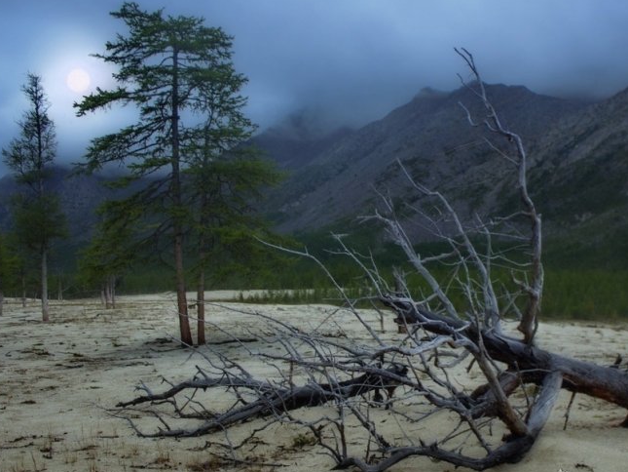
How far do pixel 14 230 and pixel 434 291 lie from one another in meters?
23.5

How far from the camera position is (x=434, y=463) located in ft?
15.4

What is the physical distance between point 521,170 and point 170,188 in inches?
488

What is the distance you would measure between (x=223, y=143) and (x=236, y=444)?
1091 centimetres

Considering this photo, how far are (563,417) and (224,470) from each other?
348 cm

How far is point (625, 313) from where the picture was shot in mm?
23322

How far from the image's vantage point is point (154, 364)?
12.1m

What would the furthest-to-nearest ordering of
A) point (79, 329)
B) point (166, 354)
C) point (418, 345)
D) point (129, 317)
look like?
point (129, 317), point (79, 329), point (166, 354), point (418, 345)

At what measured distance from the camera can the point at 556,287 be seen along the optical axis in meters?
29.1

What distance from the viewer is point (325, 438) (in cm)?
590

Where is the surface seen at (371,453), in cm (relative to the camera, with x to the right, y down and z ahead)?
(52, 199, 532)

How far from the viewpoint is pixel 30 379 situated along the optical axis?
10.5m

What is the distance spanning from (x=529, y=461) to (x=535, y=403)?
18.9 inches

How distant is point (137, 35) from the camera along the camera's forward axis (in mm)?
15367

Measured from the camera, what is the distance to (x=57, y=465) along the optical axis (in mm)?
5370

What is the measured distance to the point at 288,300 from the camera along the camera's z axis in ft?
108

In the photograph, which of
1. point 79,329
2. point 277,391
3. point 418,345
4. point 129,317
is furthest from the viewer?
point 129,317

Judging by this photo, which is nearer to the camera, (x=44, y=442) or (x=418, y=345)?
(x=418, y=345)

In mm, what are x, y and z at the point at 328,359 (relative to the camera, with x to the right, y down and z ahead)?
(112, 945, 4475)

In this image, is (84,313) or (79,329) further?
(84,313)

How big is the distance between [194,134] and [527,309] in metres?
12.4

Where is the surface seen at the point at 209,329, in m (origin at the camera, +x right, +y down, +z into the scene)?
(-3.23, 2.88, 18.07)

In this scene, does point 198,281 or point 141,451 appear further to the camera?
point 198,281
